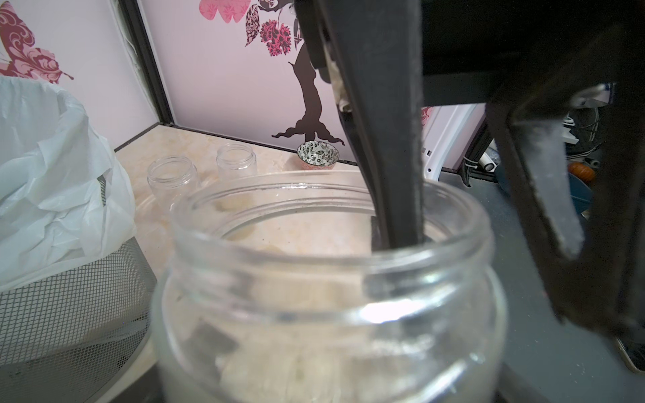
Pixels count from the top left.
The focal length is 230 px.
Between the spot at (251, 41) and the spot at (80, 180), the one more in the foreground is the spot at (80, 180).
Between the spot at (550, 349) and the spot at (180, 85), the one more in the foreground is the spot at (550, 349).
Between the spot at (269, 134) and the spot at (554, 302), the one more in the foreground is the spot at (554, 302).
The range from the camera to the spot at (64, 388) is 10 in.
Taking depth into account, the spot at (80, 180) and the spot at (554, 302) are 11 in apart.
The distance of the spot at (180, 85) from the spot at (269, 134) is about 12 in.
